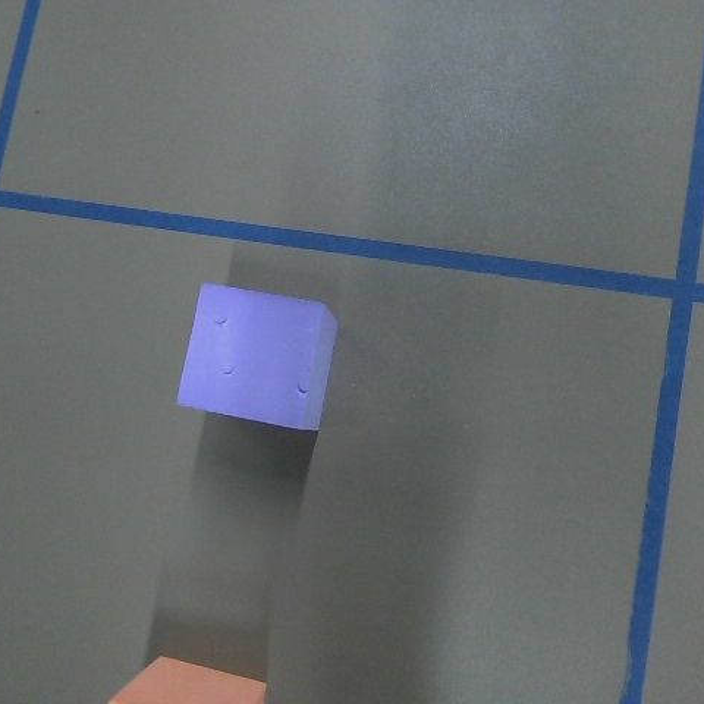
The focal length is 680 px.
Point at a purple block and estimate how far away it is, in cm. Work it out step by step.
Position in the image: (258, 355)
Edge pixels: (246, 418), (271, 295)
Span in the image = sqrt((271 - 246)^2 + (418 - 295)^2) = 126 px
True span ≈ 5.9 cm
Distance from the camera = focal length * true span / span in the image = 680 * 5.9 / 126 = 31.8 cm
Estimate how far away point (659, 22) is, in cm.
36.5
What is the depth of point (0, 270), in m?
0.41
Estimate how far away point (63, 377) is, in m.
0.39
